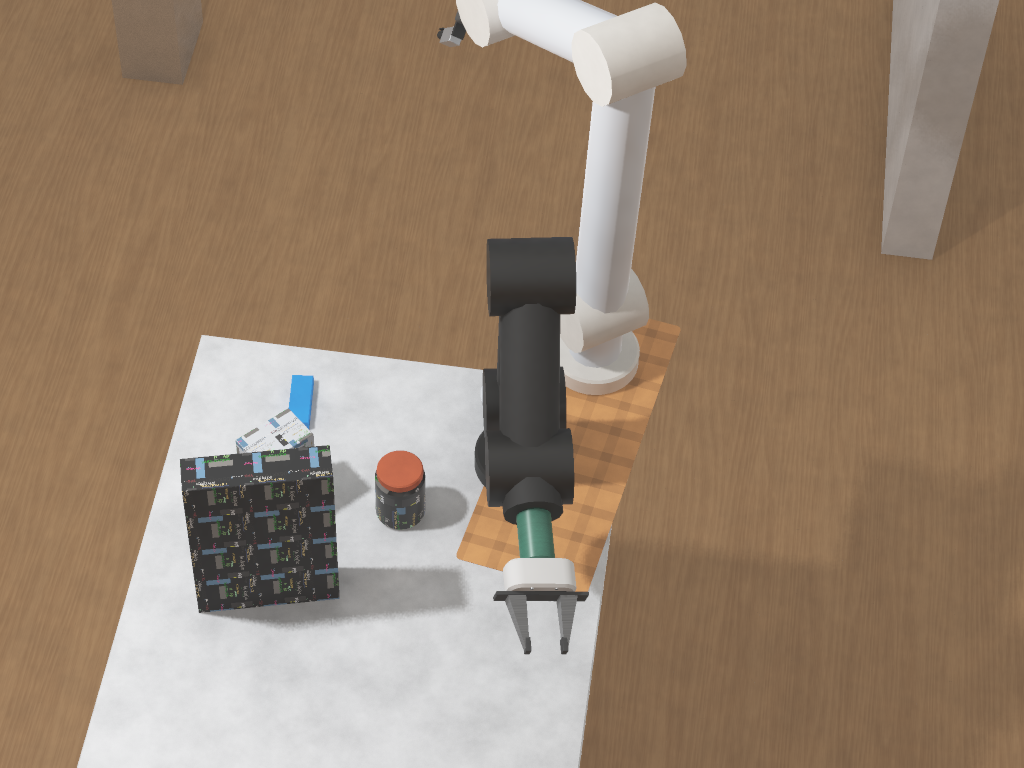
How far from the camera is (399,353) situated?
4764 millimetres

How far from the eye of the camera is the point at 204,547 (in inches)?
124.60

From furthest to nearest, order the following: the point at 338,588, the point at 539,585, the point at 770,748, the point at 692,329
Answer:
the point at 692,329 → the point at 770,748 → the point at 338,588 → the point at 539,585

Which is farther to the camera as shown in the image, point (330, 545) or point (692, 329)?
point (692, 329)

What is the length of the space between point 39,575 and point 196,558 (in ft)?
4.282

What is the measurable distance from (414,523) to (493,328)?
146.9 centimetres

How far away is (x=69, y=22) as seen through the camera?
17.575 ft

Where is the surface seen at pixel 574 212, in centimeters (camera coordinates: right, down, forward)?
(13.7, -37.5, 502.7)

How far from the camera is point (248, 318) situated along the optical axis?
4.811 metres

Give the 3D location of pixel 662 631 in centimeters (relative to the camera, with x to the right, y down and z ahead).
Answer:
(28.6, 47.0, 435.8)

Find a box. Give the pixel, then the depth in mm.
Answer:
(261, 527), 3147 mm

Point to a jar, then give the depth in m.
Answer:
(400, 490), 3.312 m

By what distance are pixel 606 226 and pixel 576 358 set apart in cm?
32.3

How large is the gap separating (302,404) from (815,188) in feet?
6.329

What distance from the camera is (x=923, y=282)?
4.930 m

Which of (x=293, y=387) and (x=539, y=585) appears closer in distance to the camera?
(x=539, y=585)

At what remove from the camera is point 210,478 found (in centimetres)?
307.3

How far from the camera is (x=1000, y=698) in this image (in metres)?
4.287

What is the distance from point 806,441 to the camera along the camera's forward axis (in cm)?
465.2
